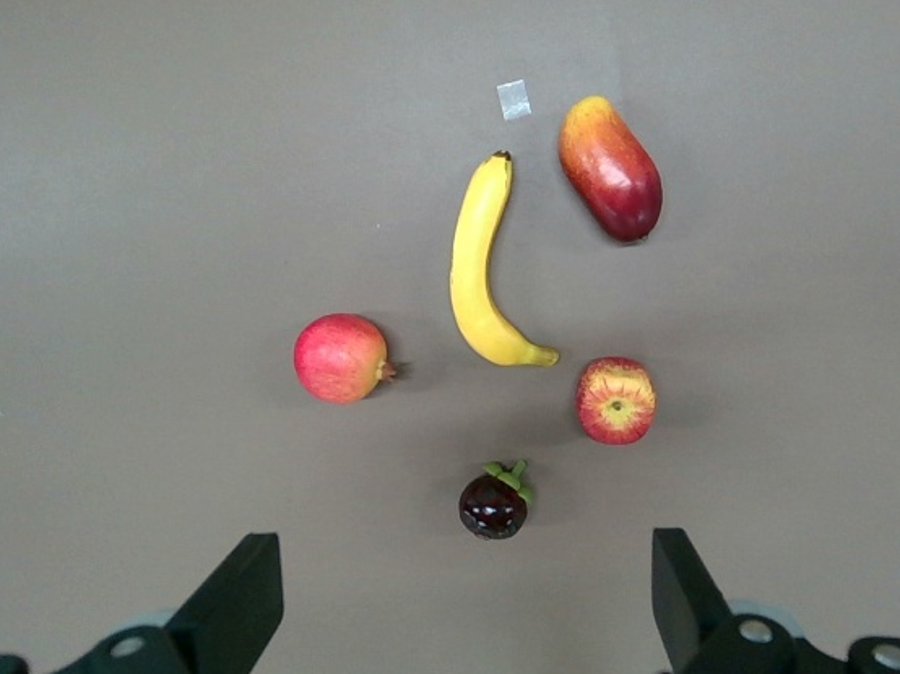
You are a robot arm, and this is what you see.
Would a 6 inches advance of the gripper push its fingertips past the spot where they're even with the oblong red-yellow fruit seen at (608,166)?
Nope
Which lateral direction increases the gripper's distance from the apple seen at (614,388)?
Left
i'm wondering: would 27 inches forward leave the fingertips short of the apple?
Nope
Does the claw lie to the right of the oblong red-yellow fruit seen at (608,166) here?
Nope
Take the apple as the reference point: in the frame, is the oblong red-yellow fruit seen at (608,166) up or down from it?
Up
Considering only straight-line distance, is the curved yellow banana more than 6.5 inches from the gripper's fingertips?
Yep
